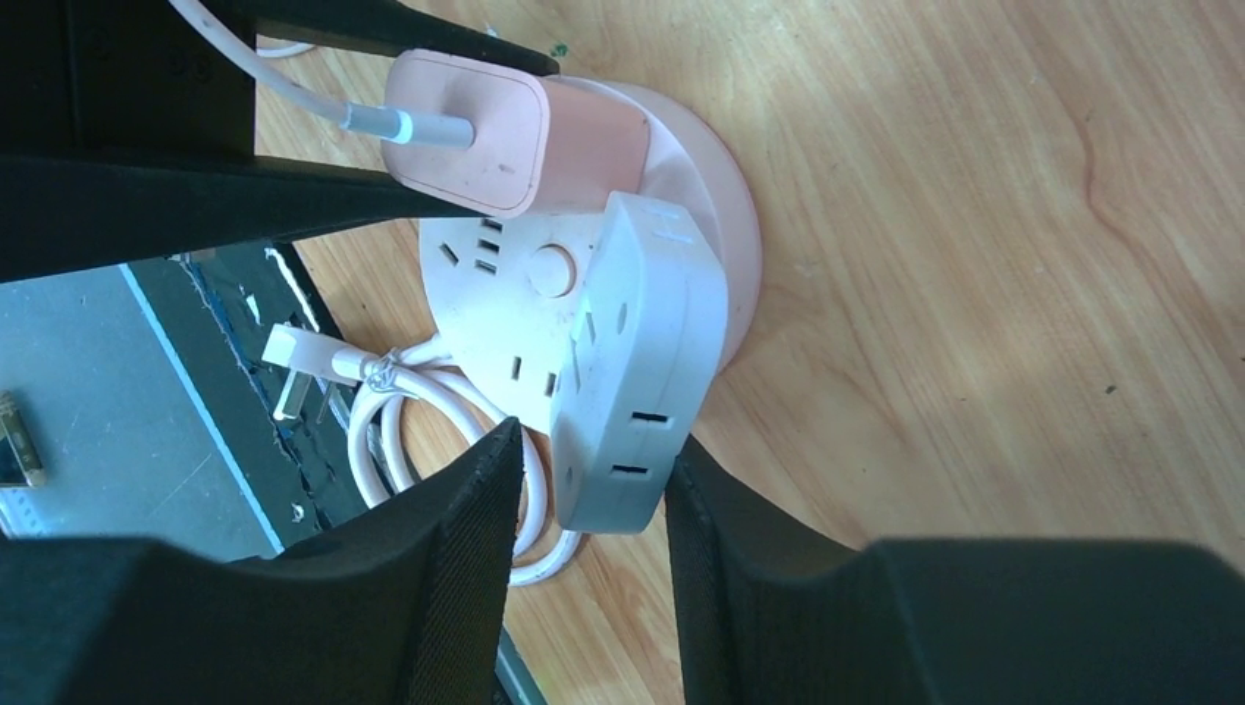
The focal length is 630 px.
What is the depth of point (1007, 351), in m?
0.151
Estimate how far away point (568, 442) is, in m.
0.131
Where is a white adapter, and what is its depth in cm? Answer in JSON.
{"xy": [642, 348], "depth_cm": 10.6}
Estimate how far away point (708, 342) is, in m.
0.107
